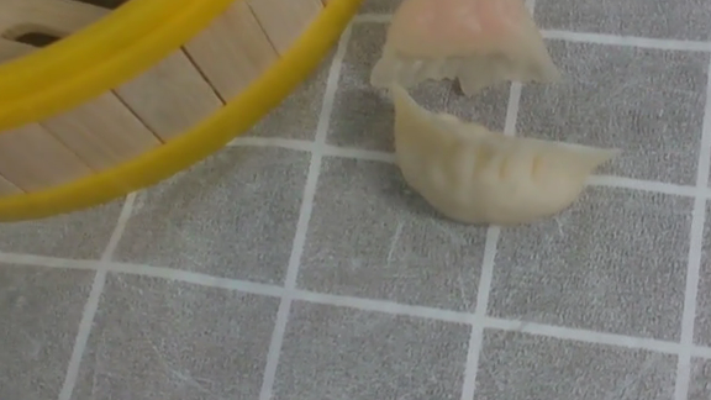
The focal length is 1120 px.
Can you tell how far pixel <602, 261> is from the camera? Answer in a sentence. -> Measured from the camera, pixel <602, 261> is 27 cm away.
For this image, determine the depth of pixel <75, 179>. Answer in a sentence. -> The camera is separated from pixel <75, 179> by 29 cm.
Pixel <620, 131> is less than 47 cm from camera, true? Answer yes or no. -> yes
